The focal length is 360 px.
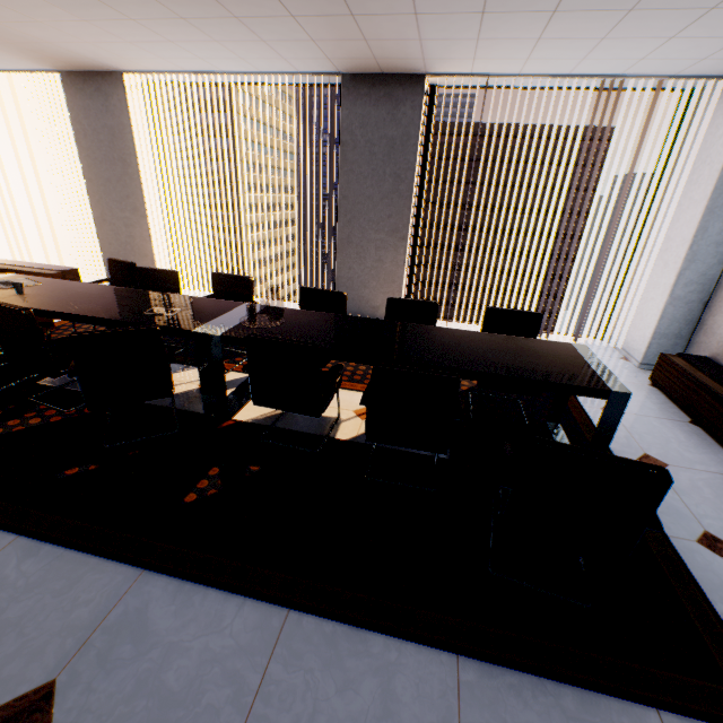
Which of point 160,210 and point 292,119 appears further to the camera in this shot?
point 292,119

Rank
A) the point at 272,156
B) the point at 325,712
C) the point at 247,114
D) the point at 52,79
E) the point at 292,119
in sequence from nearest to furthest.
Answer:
the point at 325,712 → the point at 52,79 → the point at 247,114 → the point at 272,156 → the point at 292,119

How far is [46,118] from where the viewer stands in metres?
78.8

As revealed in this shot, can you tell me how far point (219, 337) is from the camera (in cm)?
261

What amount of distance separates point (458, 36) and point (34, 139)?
111 metres

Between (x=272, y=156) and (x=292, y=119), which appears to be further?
(x=292, y=119)

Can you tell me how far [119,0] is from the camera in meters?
2.87

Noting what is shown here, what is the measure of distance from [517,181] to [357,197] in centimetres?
5791

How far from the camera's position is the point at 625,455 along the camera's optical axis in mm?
2820

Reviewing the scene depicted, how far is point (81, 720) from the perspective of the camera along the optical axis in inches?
49.9

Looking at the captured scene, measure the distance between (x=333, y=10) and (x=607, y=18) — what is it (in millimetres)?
2040

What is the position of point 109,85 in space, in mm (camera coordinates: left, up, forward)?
(3416, 3737, 4891)

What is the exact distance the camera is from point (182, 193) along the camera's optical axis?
216 feet

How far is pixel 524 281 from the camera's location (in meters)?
57.6

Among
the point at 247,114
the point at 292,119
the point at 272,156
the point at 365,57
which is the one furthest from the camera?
the point at 292,119

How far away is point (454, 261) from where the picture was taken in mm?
58625

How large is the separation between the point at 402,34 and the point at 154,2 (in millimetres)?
2023

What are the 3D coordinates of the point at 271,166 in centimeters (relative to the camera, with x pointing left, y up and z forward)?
(1804, 3915, 7262)

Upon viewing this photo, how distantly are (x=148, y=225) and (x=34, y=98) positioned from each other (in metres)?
110

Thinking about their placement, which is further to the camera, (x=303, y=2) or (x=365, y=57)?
(x=365, y=57)

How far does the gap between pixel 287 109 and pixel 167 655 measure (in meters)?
93.1

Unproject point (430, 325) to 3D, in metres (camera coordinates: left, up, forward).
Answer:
(-0.59, 0.30, 3.06)

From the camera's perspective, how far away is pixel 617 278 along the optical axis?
4977mm
